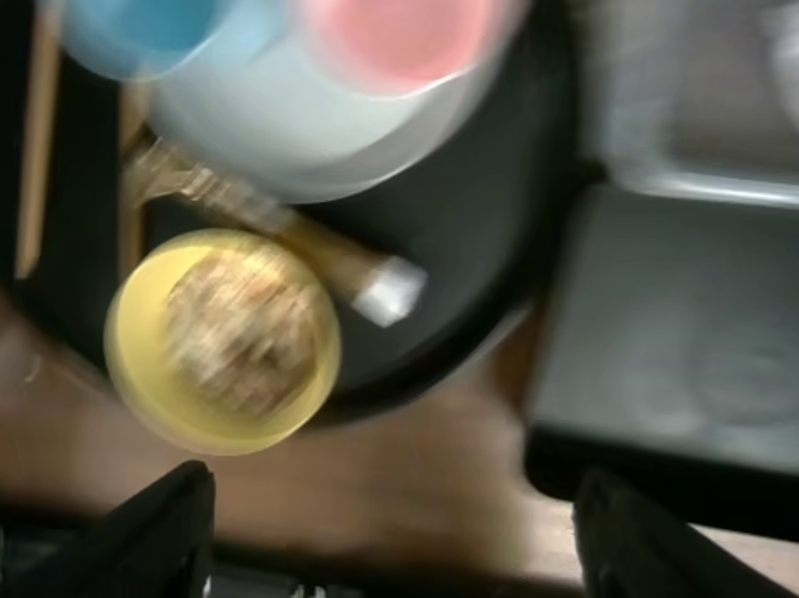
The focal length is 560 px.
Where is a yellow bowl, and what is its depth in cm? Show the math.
Pixel: (208, 429)
Opposite edges: (142, 261), (303, 422)
Size in the image = √((303 - 142)² + (422 - 261)²) = 228 px
Actual size ≈ 12.0 cm
Depth = focal length · actual size / size in the image = 560 · 12.0 / 228 = 29.5 cm
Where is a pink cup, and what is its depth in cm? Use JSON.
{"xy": [402, 31], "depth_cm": 21.4}
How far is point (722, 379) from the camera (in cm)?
32.5
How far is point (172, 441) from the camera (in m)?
0.375
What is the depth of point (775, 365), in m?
0.319
